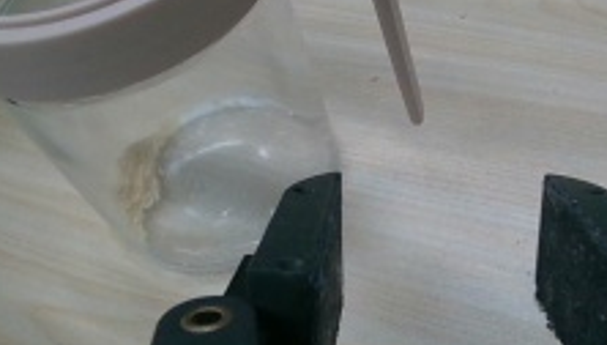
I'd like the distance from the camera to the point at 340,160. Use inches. Somewhere near 8.2 inches.
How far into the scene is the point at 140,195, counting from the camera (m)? Roughly 0.162 meters from the viewpoint.
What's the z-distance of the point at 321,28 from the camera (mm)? It's 258 millimeters away.
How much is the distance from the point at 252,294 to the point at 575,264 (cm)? I get 4.6 centimeters.
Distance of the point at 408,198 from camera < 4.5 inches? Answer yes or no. No
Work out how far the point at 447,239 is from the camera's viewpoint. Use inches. I'd say 7.0 inches.
